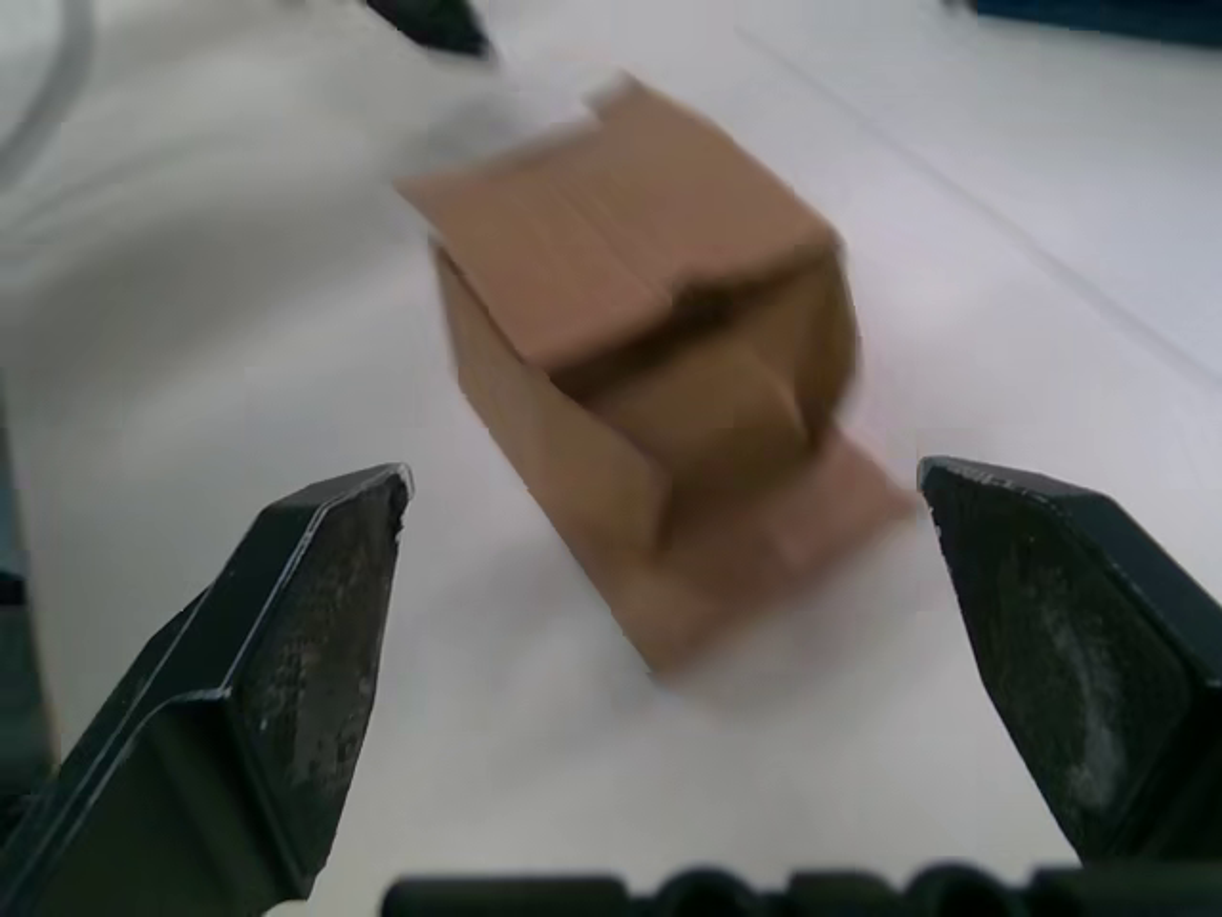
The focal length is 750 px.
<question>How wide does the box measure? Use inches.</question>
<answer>4.4</answer>
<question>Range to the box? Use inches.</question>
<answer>7.7</answer>
